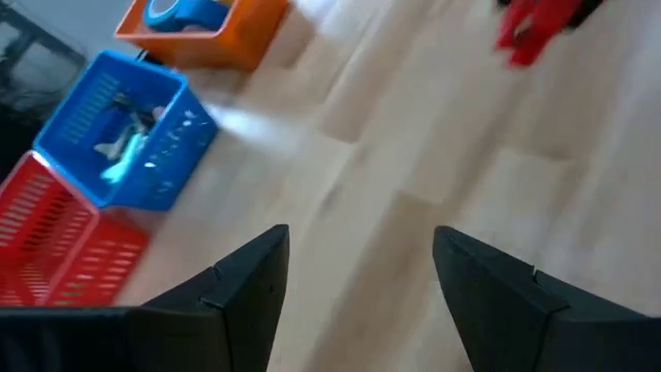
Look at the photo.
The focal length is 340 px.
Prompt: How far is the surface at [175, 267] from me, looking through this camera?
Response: It's 0.261 m away.

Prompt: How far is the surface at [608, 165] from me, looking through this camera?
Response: It's 0.176 m away.

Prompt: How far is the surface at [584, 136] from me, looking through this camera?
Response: It's 0.186 m away.

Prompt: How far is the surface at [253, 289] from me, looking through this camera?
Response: It's 0.072 m away.

